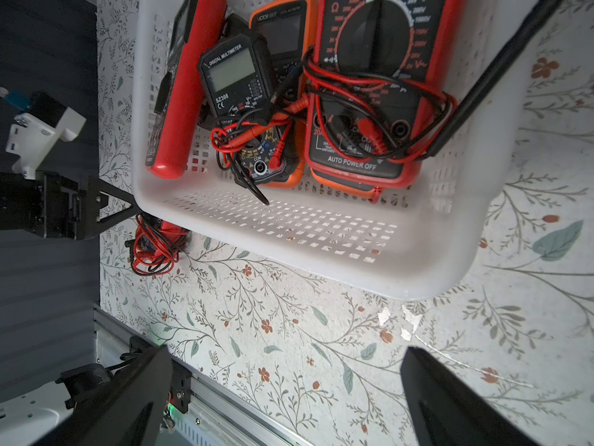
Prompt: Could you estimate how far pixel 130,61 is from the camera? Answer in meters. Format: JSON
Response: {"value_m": 0.498}

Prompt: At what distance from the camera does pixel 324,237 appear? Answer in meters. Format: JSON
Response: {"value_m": 0.213}

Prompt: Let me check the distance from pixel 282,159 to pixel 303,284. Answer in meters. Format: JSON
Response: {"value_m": 0.150}

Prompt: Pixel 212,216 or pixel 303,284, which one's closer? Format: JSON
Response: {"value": "pixel 212,216"}

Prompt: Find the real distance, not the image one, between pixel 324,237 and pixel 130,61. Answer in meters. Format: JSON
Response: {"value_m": 0.564}

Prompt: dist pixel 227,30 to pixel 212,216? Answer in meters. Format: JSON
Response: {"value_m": 0.198}

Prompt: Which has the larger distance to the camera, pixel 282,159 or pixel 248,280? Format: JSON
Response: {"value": "pixel 248,280"}

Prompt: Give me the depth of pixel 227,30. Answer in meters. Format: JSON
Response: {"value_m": 0.278}

